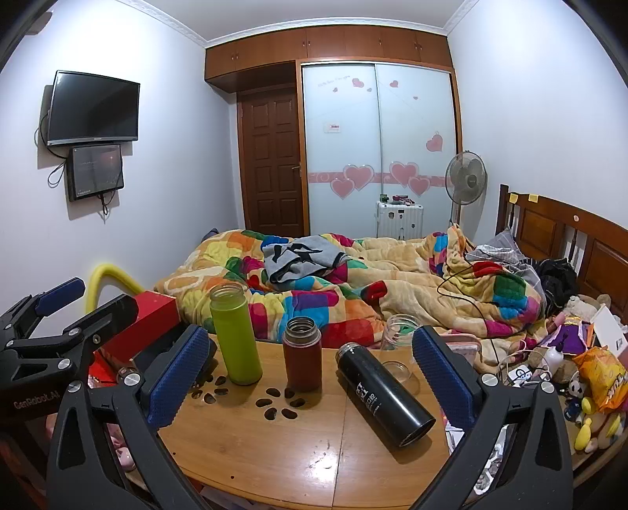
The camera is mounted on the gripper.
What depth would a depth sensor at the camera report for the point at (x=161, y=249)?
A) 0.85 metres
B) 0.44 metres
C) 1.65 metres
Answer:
C)
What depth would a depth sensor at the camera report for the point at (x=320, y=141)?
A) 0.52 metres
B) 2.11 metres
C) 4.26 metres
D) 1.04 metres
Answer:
B)
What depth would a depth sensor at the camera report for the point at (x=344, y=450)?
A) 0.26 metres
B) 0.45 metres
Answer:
A)
